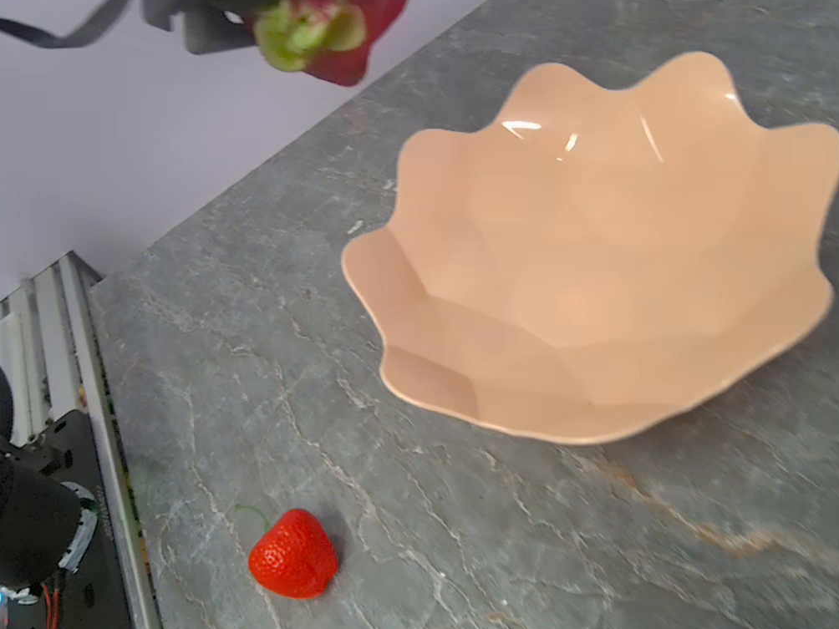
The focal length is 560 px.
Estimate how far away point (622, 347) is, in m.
0.308
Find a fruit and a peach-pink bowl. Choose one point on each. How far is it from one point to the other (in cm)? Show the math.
Fruit: at (348, 36), depth ≈ 25.3 cm
Peach-pink bowl: at (591, 261), depth ≈ 34.7 cm
Gap in the image plane ≈ 15.9 cm
Depth gap = 34.7 − 25.3 = 9.4 cm
Total distance = √(gap in the image plane² + depth gap²) = √(15.9² + 9.4²) = 18.5 cm
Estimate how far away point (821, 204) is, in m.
0.256
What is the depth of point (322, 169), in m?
0.513
